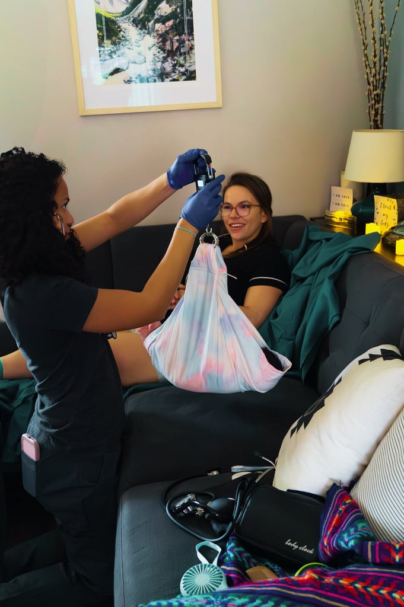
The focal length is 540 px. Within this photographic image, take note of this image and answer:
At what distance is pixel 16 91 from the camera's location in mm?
2260

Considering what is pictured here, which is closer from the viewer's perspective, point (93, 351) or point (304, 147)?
point (93, 351)

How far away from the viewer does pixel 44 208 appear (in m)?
1.26

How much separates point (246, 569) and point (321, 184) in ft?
6.39

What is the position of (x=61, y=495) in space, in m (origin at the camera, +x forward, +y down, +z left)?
(1.43, 0.51, 0.37)

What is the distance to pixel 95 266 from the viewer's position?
232cm

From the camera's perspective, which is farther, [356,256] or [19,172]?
[356,256]

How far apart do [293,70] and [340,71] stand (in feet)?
0.71

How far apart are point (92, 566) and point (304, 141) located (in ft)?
6.40

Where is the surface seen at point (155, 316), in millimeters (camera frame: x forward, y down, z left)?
(1345, 33, 117)

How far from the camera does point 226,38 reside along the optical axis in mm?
2309

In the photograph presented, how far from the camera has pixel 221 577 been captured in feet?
3.14

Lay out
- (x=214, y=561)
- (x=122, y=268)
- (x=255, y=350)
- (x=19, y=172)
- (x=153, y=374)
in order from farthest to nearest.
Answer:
(x=122, y=268), (x=153, y=374), (x=255, y=350), (x=19, y=172), (x=214, y=561)

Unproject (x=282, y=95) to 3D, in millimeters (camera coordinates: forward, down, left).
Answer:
(2414, -934, -359)

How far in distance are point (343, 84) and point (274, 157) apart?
0.44 m

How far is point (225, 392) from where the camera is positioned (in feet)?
5.27

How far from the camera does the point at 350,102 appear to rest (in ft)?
8.11

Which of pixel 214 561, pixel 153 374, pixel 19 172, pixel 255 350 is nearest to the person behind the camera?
pixel 214 561

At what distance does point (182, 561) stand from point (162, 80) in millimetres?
1931

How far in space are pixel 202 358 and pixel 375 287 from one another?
21.4 inches

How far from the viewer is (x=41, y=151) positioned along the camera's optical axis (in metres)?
2.33

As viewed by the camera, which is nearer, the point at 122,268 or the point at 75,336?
the point at 75,336

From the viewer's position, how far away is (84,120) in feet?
7.64
